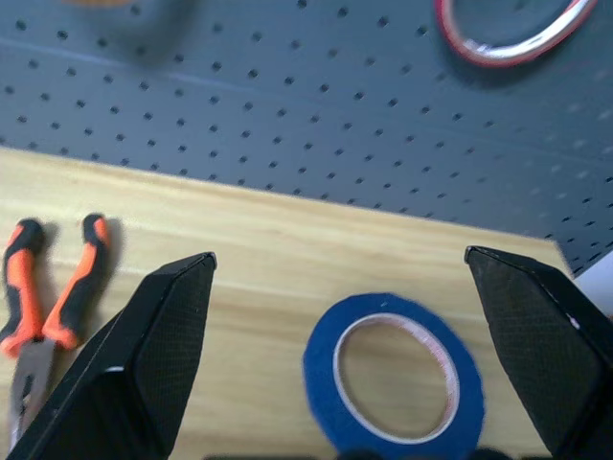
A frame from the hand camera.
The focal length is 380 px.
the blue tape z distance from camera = 0.235 m.
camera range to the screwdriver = Not found.
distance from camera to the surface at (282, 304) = 0.255 m.
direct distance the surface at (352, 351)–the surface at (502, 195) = 0.189 m.
